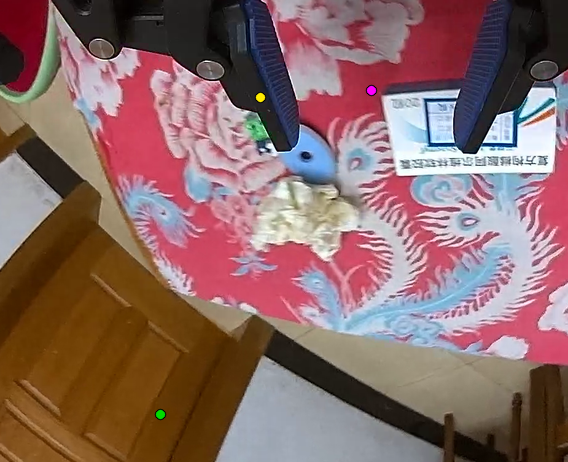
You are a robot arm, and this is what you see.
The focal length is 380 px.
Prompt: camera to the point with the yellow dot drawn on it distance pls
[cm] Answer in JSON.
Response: {"answer_cm": 9.5}

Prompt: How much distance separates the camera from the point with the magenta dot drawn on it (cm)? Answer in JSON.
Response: {"answer_cm": 20.0}

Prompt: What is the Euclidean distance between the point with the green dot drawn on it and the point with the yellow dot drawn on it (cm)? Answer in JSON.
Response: {"answer_cm": 154.1}

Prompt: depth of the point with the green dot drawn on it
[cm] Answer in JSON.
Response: {"answer_cm": 133.9}

